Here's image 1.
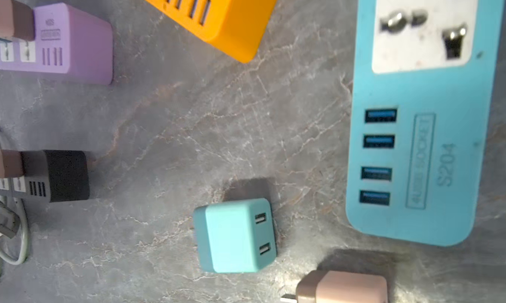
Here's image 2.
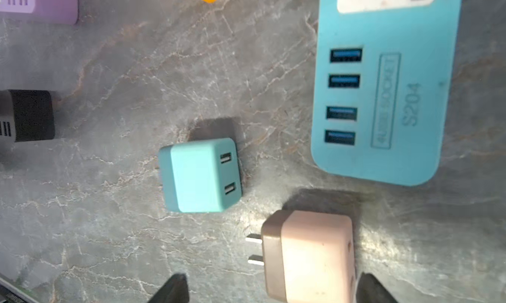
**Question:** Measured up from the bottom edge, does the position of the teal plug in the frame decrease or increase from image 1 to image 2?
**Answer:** Increase

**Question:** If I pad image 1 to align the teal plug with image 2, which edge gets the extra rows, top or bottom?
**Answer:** Bottom

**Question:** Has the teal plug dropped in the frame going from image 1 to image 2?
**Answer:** No

